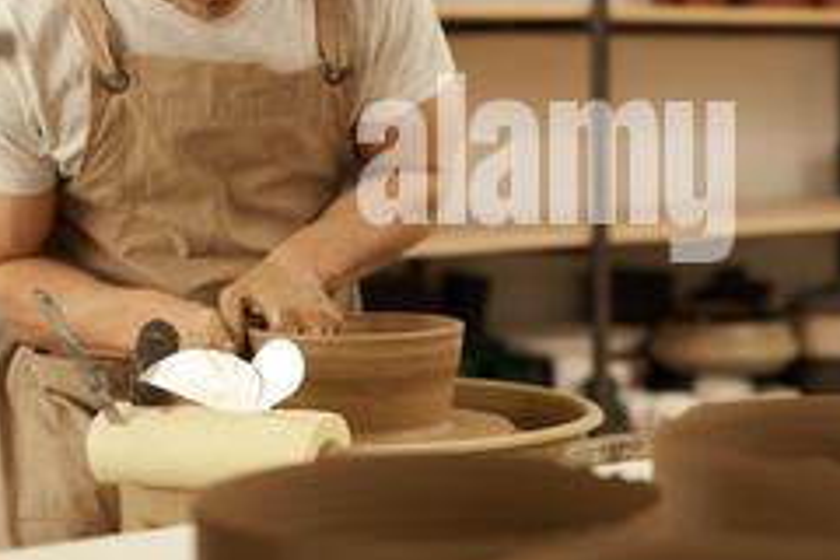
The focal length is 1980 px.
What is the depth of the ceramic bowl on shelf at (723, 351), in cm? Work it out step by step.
Endpoints: (649, 351), (798, 348)
Real span: about 30.8 cm
Span in pixels = sqrt((798 - 649)^2 + (351 - 348)^2) = 149 px
Depth = focal length * real span / span in pixels = 1980 * 30.8 / 149 = 409.3 cm
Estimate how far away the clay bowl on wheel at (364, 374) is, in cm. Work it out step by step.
Endpoints: (294, 339), (463, 339)
Real span: about 14.2 cm
Span in pixels = 463 - 294 = 169 px
Depth = focal length * real span / span in pixels = 1980 * 14.2 / 169 = 166.4 cm
